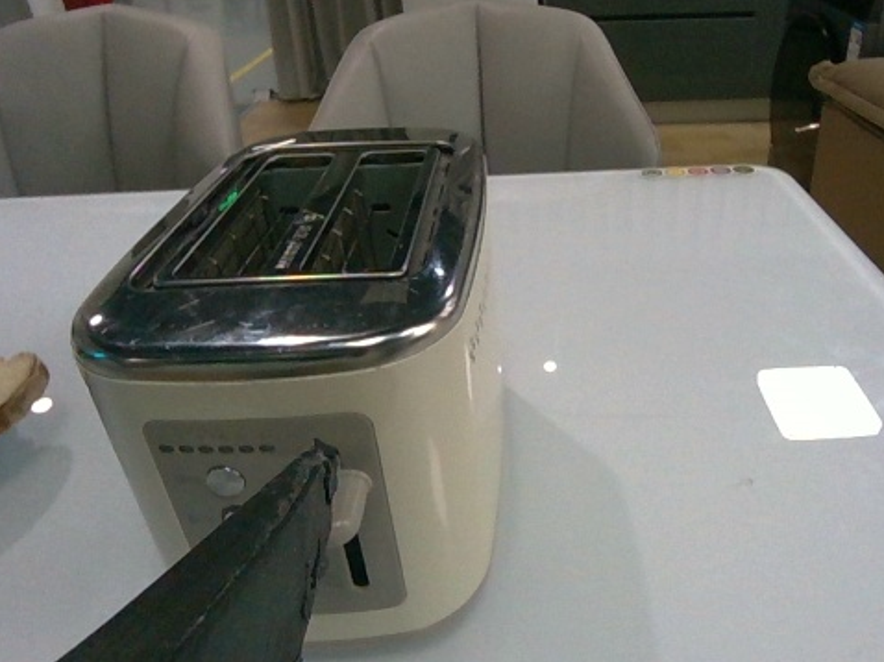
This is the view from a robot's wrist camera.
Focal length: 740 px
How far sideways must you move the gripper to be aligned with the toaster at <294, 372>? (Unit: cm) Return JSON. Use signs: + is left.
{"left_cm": 9.4}

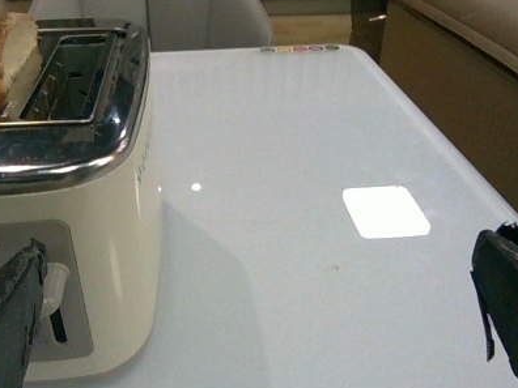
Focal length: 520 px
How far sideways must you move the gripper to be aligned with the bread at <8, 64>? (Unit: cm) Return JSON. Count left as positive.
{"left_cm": 12.8}

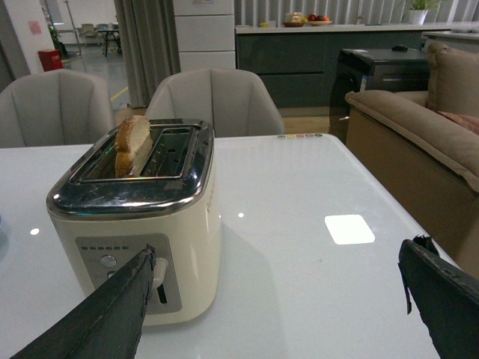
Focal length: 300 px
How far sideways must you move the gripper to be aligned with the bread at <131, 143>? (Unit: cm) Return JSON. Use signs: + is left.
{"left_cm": 12.9}

